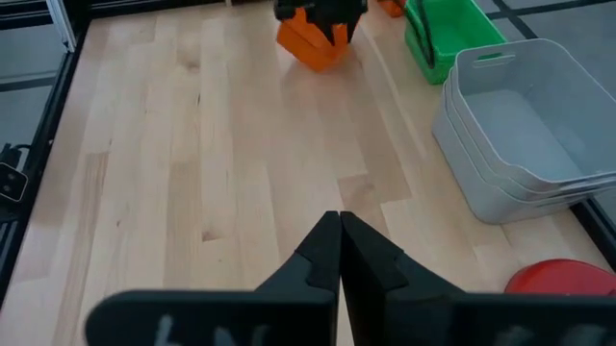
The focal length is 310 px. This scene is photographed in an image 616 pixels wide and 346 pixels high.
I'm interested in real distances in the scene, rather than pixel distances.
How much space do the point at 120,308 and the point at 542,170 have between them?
479mm

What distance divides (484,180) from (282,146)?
27.2 cm

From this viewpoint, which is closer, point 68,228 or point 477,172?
point 477,172

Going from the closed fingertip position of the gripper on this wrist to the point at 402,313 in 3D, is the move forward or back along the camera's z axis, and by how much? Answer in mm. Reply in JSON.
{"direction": "back", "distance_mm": 59}

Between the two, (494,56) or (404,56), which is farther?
(404,56)

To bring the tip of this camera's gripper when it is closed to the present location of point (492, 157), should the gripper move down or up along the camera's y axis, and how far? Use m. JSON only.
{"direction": "up", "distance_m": 0.033}

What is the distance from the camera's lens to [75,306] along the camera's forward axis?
1.169ft

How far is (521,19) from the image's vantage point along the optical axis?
1.858 m

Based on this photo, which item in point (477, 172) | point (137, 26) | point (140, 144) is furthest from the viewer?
point (137, 26)

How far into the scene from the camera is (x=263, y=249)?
390mm

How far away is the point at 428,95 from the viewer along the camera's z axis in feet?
1.739

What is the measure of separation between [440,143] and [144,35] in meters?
0.606

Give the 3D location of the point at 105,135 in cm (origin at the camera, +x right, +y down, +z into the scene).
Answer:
(-31.9, -5.6, 49.3)

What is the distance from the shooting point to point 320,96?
0.531m

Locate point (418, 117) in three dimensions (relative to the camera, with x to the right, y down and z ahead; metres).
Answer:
(0.184, -0.086, 0.504)

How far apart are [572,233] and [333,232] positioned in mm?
456

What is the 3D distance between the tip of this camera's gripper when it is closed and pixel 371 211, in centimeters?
31.7

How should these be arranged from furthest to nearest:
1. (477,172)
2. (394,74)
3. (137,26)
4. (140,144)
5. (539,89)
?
(137,26) > (394,74) > (140,144) > (539,89) > (477,172)

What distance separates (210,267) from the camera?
0.378 metres

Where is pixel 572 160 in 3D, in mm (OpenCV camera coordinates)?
(338, -12, 388)

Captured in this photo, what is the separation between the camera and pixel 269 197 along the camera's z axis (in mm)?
428

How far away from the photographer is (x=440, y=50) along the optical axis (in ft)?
1.917

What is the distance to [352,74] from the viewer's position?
562mm

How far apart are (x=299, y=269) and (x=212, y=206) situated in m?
0.380

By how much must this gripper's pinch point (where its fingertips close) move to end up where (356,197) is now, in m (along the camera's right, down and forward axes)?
(0.060, 0.018, 0.317)

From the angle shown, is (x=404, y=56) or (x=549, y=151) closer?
(x=549, y=151)

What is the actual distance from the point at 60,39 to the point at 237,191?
523mm
